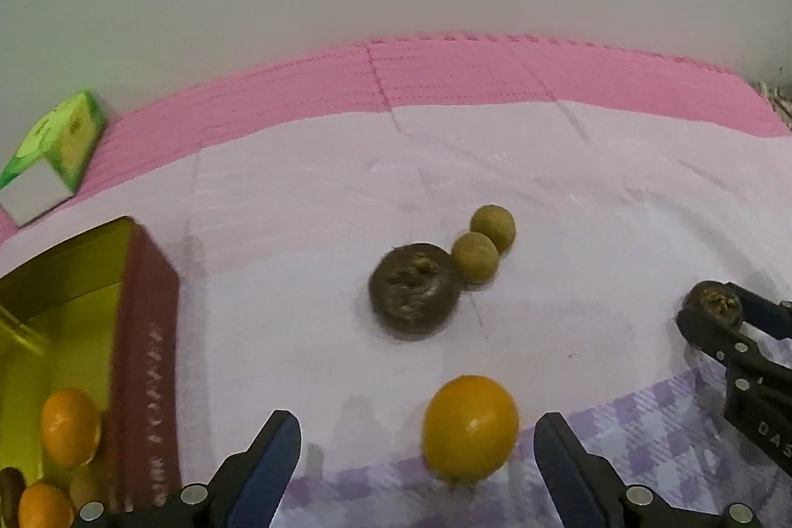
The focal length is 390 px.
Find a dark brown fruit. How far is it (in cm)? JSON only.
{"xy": [416, 283], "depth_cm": 16.5}
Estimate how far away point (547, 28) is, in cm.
34.4
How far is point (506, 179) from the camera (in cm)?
23.0
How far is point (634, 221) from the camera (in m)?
0.216
